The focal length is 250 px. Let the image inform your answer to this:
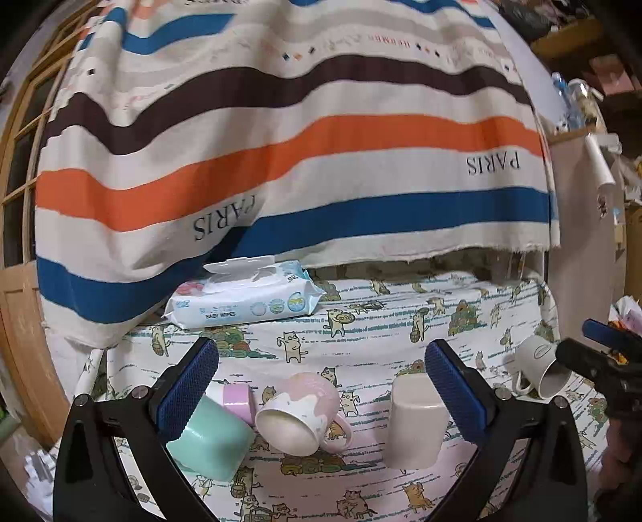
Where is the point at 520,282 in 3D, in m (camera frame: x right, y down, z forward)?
(0.428, 0.030, 0.397)

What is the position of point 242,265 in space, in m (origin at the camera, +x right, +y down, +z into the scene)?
(-0.108, -0.004, 0.334)

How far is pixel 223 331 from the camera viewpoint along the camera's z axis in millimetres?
314

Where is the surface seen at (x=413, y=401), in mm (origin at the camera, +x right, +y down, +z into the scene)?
(90, 127, 199)

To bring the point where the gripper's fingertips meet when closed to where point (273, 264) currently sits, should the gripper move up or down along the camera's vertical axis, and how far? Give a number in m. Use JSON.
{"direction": "up", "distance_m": 0.041}

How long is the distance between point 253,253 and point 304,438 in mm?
285

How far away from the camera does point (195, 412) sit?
0.192m

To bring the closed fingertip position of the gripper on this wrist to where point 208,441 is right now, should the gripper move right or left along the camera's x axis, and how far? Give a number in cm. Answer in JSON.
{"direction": "left", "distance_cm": 10.6}

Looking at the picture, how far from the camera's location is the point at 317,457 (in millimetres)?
237

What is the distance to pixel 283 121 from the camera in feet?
1.197

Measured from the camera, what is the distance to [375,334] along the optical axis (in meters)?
0.349

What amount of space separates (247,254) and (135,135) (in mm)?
276

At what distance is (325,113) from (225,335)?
0.361 meters

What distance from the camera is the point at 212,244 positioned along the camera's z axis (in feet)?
1.130

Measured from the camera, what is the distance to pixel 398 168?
36.4 cm

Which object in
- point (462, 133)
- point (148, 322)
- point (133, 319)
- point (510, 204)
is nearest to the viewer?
point (133, 319)

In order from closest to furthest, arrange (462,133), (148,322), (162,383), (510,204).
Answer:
(162,383)
(148,322)
(510,204)
(462,133)

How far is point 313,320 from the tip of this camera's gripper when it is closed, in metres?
0.208

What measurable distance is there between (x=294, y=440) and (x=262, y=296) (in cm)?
19.0

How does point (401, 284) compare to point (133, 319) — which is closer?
point (133, 319)

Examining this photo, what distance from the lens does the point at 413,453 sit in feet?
0.646

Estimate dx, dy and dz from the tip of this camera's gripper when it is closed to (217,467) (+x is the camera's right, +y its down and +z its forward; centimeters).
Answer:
(-9.7, 15.5, 3.2)

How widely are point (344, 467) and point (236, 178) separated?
40.5 cm

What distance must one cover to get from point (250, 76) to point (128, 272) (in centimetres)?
31.2

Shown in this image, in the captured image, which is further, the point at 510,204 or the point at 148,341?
the point at 510,204

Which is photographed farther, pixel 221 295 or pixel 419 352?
pixel 419 352

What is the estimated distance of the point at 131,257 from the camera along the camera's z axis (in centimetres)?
24.6
